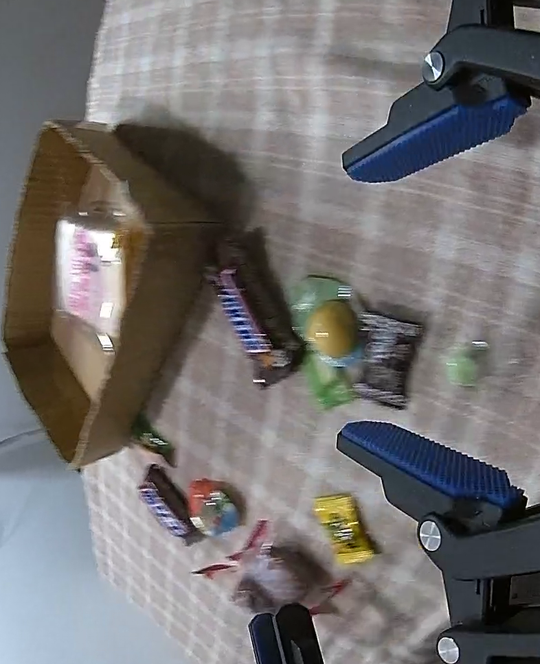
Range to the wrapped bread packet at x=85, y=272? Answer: 11.3 in
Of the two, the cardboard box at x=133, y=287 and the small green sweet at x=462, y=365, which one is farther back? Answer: the cardboard box
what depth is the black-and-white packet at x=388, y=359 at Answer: 7.8 in
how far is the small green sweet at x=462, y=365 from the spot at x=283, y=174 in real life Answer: 5.4 in
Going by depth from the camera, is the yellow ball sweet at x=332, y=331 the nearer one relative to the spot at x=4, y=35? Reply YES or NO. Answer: YES
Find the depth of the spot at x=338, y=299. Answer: 8.5 in
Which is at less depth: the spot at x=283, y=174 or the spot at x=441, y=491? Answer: the spot at x=441, y=491
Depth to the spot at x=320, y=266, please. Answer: 8.7 in
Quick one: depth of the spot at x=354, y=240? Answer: 8.1 in
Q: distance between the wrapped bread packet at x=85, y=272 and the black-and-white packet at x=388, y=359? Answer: 8.6 in
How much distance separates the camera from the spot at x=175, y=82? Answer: 10.0 in
